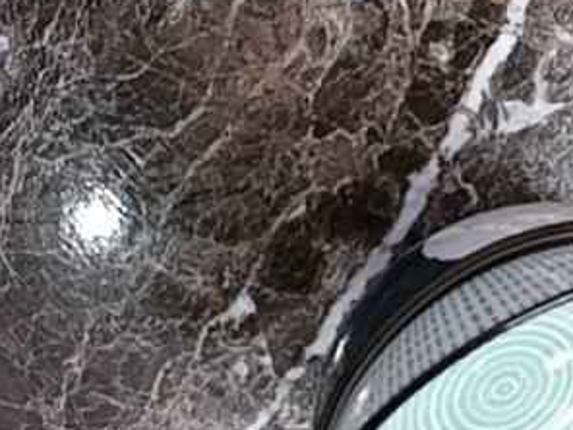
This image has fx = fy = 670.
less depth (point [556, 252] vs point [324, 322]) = Point [556, 252]
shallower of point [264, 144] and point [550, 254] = Point [550, 254]
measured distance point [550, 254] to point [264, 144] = 9 centimetres
